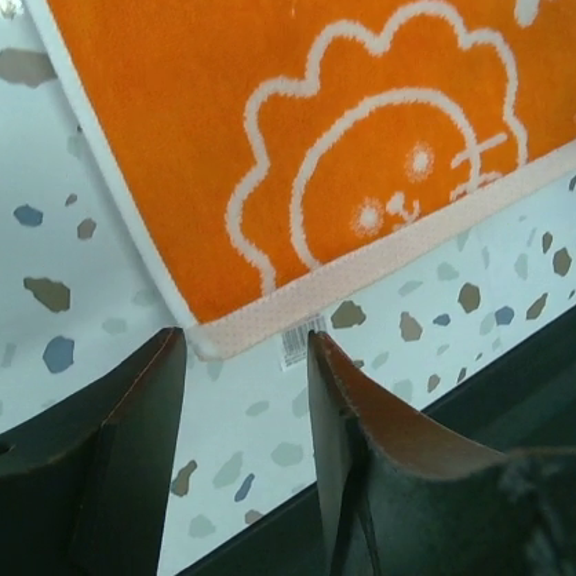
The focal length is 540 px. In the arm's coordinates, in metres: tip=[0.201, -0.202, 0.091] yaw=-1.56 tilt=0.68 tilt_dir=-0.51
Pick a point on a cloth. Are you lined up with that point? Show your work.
Cloth: pixel (309, 94)
Going straight down, the gripper lands at: (179, 265)
Offset right in the picture: about 0.054 m
Offset up in the picture: about 0.066 m
Picture right, in the arm's axes = (cos(yaw), sin(yaw)) = (cos(-1.56), sin(-1.56)) = (0.011, -1.000)
Picture up, in the arm's axes = (-sin(yaw), cos(yaw)) = (1.000, 0.011)
Move = offset right * picture right + offset up * picture up = 0.054 * (0.011, -1.000) + 0.066 * (1.000, 0.011) = (0.067, -0.053) m
Target = tip + move = (0.201, -0.202) + (0.067, -0.053) = (0.268, -0.255) m
Length of the move = sqrt(0.067^2 + (-0.053)^2) = 0.085 m
Lined up (within 0.02 m)? 0.085 >= 0.02, so no
